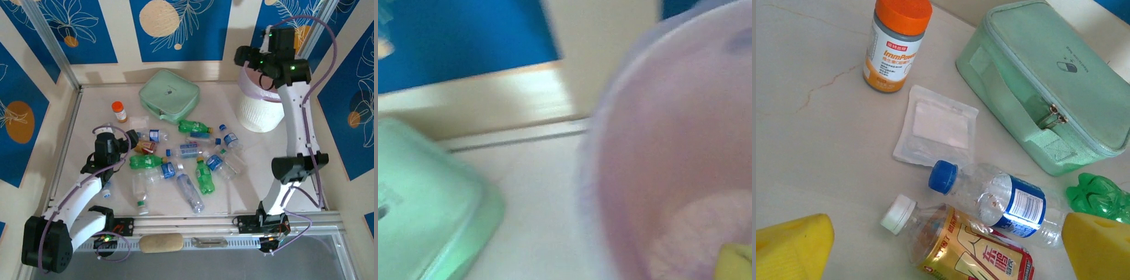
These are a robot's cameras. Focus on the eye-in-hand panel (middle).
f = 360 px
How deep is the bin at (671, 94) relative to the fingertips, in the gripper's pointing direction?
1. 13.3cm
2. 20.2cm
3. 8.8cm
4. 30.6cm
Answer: 2
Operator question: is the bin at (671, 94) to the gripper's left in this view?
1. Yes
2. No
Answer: 2
